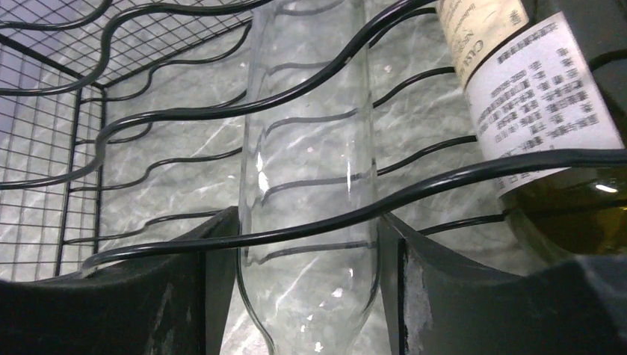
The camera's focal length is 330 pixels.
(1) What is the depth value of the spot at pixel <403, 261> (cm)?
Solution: 9.7 centimeters, roughly.
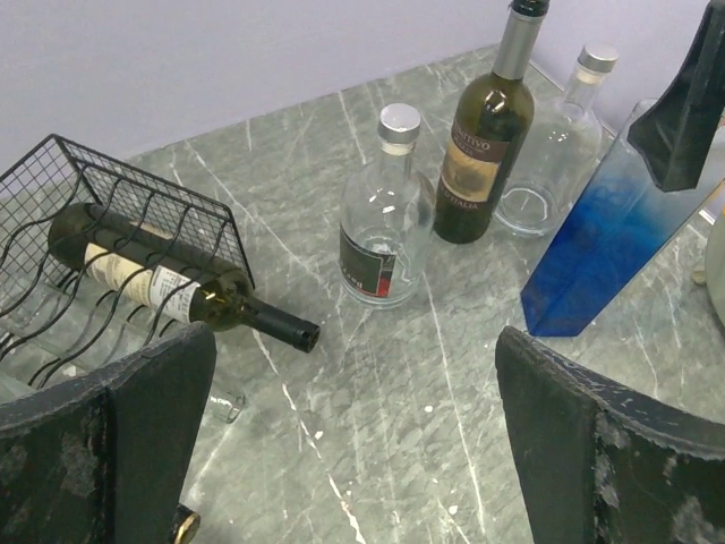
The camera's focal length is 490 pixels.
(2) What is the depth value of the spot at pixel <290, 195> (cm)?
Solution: 63.7 centimeters, roughly.
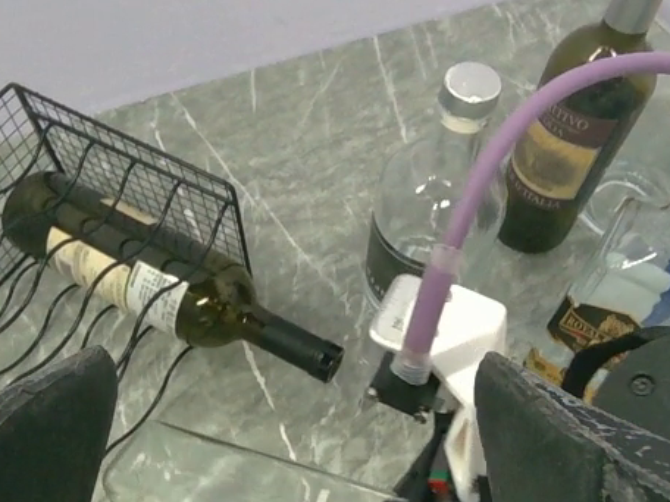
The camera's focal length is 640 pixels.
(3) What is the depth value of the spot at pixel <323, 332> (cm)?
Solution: 53.2 centimeters, roughly.
